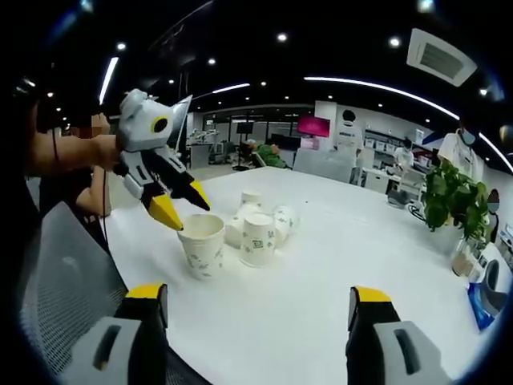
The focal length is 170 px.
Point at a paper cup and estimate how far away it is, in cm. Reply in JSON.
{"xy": [234, 226], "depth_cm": 33.1}
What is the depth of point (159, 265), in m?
0.27
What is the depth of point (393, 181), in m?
2.11
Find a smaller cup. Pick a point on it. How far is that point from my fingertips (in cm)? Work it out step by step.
Where the fingertips would meet: at (271, 275), depth ≈ 12.8 cm
Smaller cup: at (250, 196), depth ≈ 41.1 cm
Ahead = object depth - fingertip depth = 41.1 - 12.8 = 28.3 cm
Right of the fingertips ≈ -2.7 cm
Down from the fingertips ≈ -8.0 cm
Total distance = √(ahead² + right² + down²) = √(28.3² + (-2.7)² + (-8.0)²) = 29.5 cm
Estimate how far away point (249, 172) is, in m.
1.11
